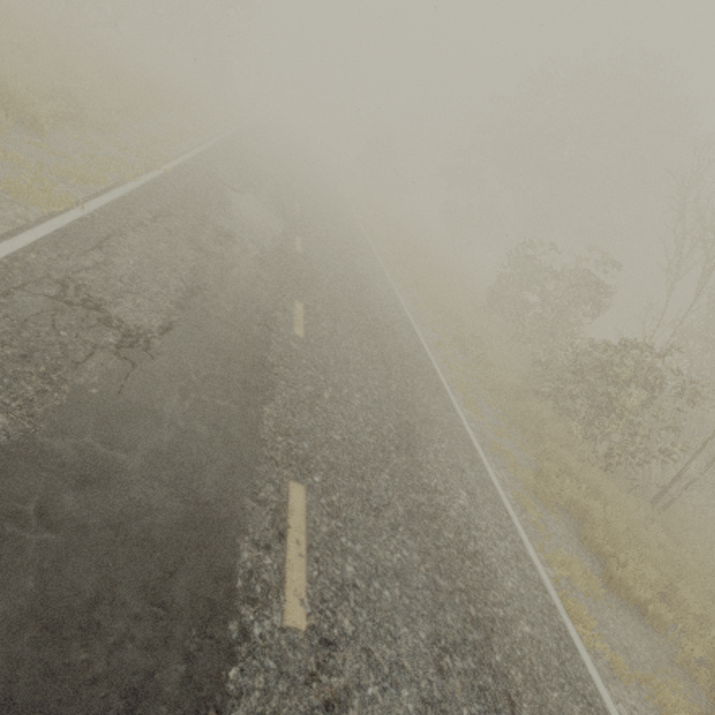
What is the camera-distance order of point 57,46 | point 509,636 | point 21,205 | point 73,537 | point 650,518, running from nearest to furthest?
point 73,537
point 509,636
point 21,205
point 650,518
point 57,46

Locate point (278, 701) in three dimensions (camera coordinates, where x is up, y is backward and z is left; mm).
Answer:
(-2050, -3407, 458)

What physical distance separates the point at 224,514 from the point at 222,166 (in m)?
14.8

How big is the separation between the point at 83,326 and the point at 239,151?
59.0 ft

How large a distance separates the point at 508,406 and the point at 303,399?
278 inches

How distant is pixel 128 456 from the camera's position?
4.36 m

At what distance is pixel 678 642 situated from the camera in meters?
7.66

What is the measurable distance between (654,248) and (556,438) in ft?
114

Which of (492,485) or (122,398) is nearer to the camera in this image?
(122,398)

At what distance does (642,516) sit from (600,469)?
122 cm

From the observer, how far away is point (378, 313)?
1238cm

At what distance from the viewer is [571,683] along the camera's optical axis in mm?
5236

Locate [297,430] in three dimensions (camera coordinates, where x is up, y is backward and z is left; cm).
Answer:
(-79, -601, 65)

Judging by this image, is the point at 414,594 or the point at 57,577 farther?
the point at 414,594

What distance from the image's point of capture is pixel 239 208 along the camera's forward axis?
13099mm

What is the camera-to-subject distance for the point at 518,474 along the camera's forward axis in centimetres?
944

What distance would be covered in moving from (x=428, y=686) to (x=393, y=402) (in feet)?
14.9

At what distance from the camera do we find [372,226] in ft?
89.1

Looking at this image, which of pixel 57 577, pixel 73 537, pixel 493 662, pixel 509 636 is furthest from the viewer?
pixel 509 636

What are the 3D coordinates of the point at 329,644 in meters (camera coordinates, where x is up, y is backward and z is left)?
(-2.01, -3.94, 0.17)

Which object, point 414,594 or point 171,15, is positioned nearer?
point 414,594

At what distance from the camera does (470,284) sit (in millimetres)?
29441
